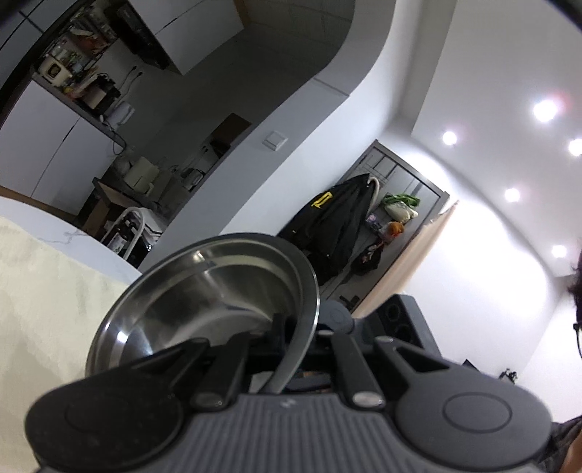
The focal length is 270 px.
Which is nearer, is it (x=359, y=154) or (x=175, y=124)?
(x=359, y=154)

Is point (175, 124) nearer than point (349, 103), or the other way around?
point (349, 103)

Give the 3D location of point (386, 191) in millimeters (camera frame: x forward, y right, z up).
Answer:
(1634, 627, 433)

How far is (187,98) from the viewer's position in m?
1.869

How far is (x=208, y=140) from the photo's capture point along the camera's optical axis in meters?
1.900

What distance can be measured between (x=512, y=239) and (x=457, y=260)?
0.558 m

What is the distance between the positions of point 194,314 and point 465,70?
154.6 cm

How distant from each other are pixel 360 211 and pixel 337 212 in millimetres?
143

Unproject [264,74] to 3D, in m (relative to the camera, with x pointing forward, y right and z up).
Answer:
(1.892, -0.202, 1.550)

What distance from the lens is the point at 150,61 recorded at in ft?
4.089

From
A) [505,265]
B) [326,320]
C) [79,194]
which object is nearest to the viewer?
[326,320]

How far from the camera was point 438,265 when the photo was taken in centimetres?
156.1

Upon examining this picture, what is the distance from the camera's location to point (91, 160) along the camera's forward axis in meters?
1.246

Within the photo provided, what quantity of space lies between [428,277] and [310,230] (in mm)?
812

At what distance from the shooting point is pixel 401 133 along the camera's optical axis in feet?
5.488

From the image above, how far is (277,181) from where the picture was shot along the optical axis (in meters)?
1.099

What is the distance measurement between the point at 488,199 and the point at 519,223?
32.5cm

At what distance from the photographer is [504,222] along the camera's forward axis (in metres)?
1.511

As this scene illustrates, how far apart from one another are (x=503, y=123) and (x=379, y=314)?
1517mm

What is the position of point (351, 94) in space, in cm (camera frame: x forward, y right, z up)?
(101.5, 27.7, 72.5)

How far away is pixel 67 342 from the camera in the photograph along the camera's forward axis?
16.7 centimetres

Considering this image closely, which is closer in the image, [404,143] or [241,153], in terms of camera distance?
[241,153]

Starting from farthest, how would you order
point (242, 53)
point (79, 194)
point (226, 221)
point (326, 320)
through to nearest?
point (242, 53), point (79, 194), point (226, 221), point (326, 320)
